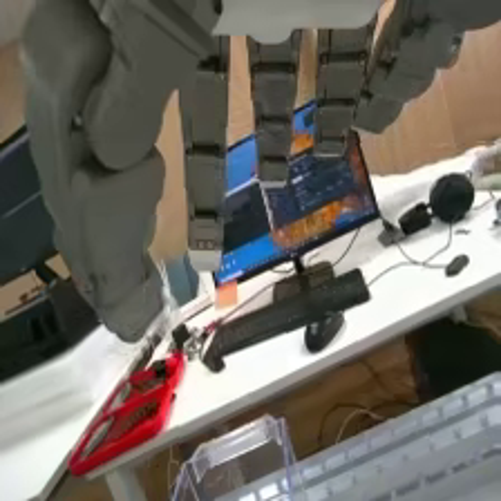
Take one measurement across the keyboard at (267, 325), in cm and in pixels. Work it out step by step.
Real size ≈ 44.6 cm
Opposite edges: (201, 356), (363, 281)
Size in pixels = √((363 − 201)² + (356 − 281)²) = 179 px
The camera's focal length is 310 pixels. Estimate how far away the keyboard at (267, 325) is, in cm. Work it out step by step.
Distance = focal length × real size / size in pixels = 310 × 44.6 / 179 = 77.2 cm
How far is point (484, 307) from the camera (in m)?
1.854
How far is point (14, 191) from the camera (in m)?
1.011
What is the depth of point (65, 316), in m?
0.935
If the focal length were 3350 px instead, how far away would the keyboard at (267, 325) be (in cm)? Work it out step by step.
Distance = focal length × real size / size in pixels = 3350 × 44.6 / 179 = 834.7 cm
